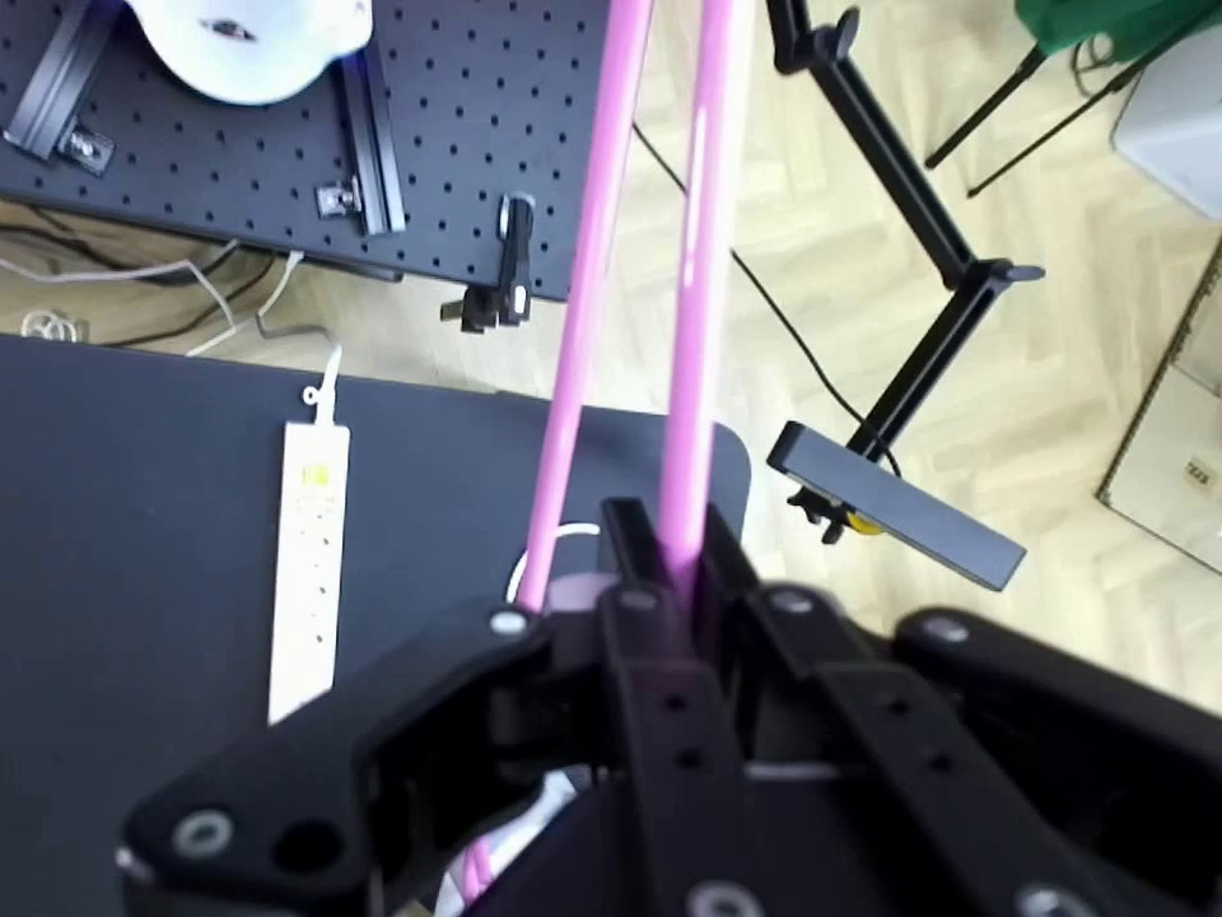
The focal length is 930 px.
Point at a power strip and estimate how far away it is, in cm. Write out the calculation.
Pixel: (317, 441)
Edges: (276, 571), (341, 575)
Size in the image = √((341 − 276)² + (575 − 571)²) = 65 px
True size ≈ 5.4 cm
Distance from the camera = focal length × true size ÷ size in the image = 930 × 5.4 ÷ 65 = 77.3 cm
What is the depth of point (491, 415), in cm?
83.7
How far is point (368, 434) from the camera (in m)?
0.808
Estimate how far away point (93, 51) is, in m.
0.665
